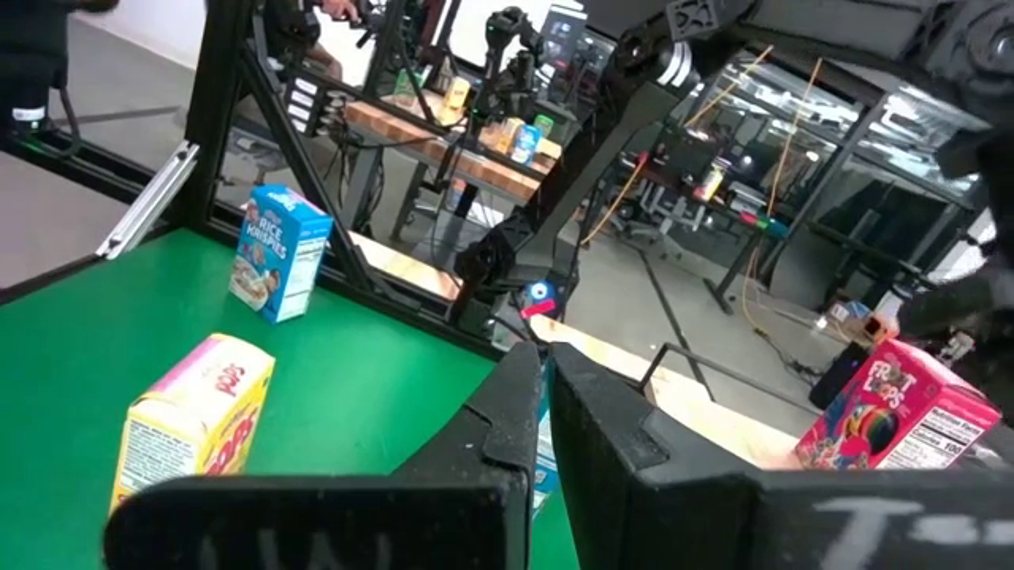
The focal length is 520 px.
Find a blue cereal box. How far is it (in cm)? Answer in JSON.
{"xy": [287, 227], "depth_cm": 49.1}
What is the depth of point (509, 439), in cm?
6.5
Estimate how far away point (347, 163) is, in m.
1.642
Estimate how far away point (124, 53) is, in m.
3.652
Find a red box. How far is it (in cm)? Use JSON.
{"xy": [907, 417], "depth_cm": 34.1}
